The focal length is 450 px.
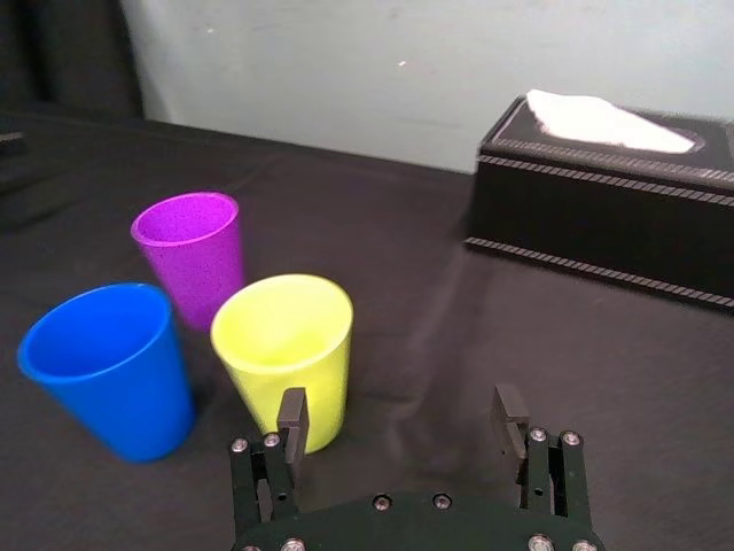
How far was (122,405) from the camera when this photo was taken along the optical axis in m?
0.20

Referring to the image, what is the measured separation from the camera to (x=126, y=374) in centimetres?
19.4

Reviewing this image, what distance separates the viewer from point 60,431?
26.0 centimetres

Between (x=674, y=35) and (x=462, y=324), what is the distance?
515 mm

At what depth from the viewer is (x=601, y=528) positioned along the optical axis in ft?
0.70

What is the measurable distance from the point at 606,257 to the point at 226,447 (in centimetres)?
29.4

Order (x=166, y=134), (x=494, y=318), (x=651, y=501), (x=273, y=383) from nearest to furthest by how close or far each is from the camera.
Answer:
1. (x=273, y=383)
2. (x=651, y=501)
3. (x=494, y=318)
4. (x=166, y=134)

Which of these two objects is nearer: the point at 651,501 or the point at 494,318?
the point at 651,501

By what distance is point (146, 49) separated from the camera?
3.130 feet

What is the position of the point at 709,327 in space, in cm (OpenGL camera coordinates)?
(23.7, -3.2, -31.4)

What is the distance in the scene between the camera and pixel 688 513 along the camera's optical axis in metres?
0.22

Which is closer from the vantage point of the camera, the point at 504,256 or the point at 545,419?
the point at 545,419

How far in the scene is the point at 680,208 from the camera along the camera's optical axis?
29.4 cm

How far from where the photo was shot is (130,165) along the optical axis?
54.7cm

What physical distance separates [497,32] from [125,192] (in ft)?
1.77

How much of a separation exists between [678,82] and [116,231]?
69.5 cm

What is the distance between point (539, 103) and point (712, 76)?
384mm

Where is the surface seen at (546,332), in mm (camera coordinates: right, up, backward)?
(122, -35, -314)

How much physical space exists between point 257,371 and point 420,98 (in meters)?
0.67

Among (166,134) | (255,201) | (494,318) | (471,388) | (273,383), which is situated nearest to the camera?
(273,383)

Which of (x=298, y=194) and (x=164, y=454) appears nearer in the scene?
(x=164, y=454)

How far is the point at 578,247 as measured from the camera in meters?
0.34

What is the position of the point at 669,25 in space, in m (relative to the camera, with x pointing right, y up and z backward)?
(0.368, 0.318, -0.554)
